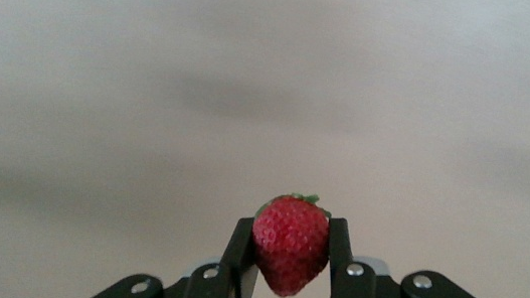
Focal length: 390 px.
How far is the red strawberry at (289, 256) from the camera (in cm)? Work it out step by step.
Physical size ≈ 3.4 cm
Edges: (289, 295), (291, 195)
Apparent size = √((291 - 289)² + (295 - 195)²) = 100 px
Distance = focal length · physical size / apparent size = 390 · 3.4 / 100 = 13.3 cm
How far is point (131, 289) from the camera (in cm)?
10.6
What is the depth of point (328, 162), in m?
0.39
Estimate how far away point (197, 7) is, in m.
0.36
